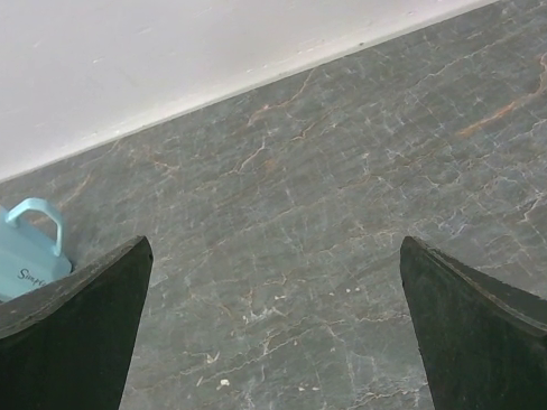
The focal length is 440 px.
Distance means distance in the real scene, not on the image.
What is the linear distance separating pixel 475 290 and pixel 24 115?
71.4cm

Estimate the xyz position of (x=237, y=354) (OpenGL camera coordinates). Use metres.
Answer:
(-0.028, -0.116, -0.347)

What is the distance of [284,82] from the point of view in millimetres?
524

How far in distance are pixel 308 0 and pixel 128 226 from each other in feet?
1.08

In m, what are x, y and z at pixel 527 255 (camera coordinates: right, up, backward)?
(0.168, -0.034, -0.287)

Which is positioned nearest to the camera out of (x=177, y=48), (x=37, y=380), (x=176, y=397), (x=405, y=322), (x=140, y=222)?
(x=37, y=380)

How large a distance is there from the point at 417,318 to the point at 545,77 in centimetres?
32.3

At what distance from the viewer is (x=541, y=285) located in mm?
274

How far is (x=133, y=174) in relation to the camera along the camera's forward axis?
22.06 inches

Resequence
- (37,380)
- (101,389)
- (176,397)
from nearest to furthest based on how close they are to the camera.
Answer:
(37,380) < (101,389) < (176,397)

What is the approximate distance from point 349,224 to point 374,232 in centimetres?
2.5

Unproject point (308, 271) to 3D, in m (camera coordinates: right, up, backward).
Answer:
(0.029, -0.054, -0.359)

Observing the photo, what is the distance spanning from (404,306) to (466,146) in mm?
146

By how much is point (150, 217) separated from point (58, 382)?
1.365 ft

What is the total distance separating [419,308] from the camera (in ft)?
0.43

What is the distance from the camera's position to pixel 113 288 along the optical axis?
0.12 meters

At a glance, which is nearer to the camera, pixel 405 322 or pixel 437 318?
pixel 437 318

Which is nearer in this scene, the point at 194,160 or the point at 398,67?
the point at 398,67

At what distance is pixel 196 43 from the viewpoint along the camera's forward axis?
53.8cm

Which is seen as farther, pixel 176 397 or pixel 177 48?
pixel 177 48

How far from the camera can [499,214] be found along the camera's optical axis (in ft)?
1.02

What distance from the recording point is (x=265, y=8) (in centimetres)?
49.6

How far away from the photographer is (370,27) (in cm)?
50.0
